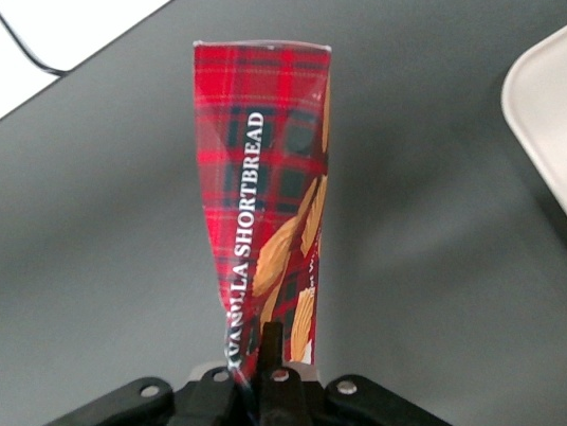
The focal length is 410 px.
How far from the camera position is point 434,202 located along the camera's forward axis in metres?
0.28

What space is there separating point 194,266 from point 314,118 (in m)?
0.23

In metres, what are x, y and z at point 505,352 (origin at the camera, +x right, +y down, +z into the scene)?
(0.152, 0.095, 0.278)

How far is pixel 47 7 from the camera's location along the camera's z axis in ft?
1.07

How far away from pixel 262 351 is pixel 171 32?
26.3cm

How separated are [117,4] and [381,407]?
13.21 inches

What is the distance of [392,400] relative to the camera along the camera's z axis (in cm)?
10.4

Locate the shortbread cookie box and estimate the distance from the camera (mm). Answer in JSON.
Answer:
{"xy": [261, 215], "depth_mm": 115}

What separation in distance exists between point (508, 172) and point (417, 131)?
6.5 cm

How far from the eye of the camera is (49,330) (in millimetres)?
346

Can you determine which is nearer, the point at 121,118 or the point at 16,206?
the point at 121,118

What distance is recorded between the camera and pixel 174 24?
307 mm

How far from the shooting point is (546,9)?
0.26 metres

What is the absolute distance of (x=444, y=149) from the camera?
0.28 m

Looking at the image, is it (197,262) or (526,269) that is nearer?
(526,269)

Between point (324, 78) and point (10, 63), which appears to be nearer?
point (324, 78)

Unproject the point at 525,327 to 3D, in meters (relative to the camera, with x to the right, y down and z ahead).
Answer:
(0.163, 0.078, 0.275)

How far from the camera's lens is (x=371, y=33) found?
280 millimetres
